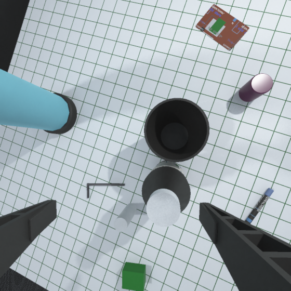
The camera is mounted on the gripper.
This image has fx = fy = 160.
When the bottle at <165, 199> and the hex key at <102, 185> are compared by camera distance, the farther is the hex key.
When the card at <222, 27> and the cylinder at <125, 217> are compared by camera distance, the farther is the card.
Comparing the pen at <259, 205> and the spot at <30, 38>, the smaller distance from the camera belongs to the pen at <259, 205>.
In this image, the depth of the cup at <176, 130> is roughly 31 cm.
